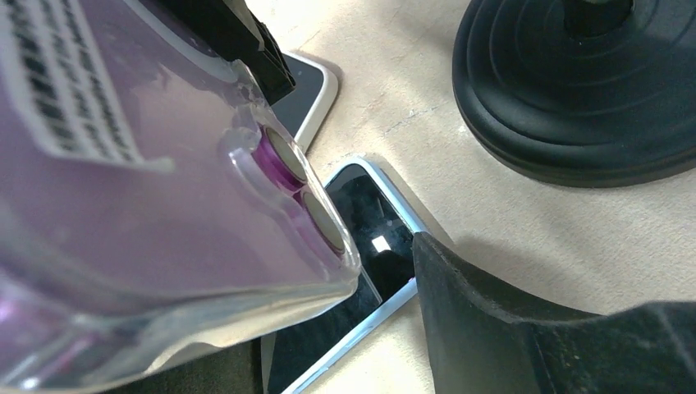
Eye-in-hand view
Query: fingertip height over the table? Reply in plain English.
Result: To bring its tips level with the table, the hand must descend 3.5 cm.
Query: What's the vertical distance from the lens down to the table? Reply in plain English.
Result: The camera is 15.4 cm above the table.
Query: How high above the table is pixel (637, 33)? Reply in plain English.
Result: Relative to the table, the height of pixel (637, 33) is 1.6 cm.
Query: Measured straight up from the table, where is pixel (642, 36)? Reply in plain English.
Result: Relative to the table, the height of pixel (642, 36) is 1.6 cm.
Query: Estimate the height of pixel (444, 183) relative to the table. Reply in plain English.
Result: Pixel (444, 183) is 0.0 cm above the table.
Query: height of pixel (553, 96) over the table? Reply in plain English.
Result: Measured up from the table, pixel (553, 96) is at 1.5 cm.
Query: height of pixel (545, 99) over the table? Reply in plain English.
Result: Pixel (545, 99) is 1.5 cm above the table.
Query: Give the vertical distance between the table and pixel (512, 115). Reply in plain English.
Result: Measured up from the table, pixel (512, 115) is at 1.5 cm.
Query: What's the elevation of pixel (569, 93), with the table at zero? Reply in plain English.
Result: Relative to the table, the height of pixel (569, 93) is 1.5 cm.
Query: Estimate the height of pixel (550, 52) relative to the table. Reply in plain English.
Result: Relative to the table, the height of pixel (550, 52) is 1.7 cm.
